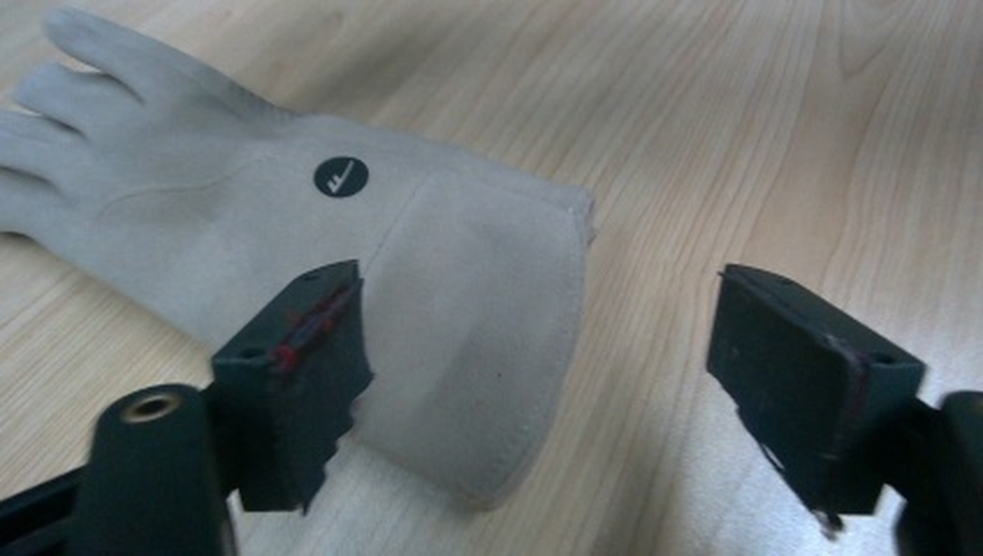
Where should a robot be, left or right of the round dark logo, to push it away from the side edge of the picture it's nearest?
=> left
Would cropping away the left half of the photo leave the glove in it?
=> no
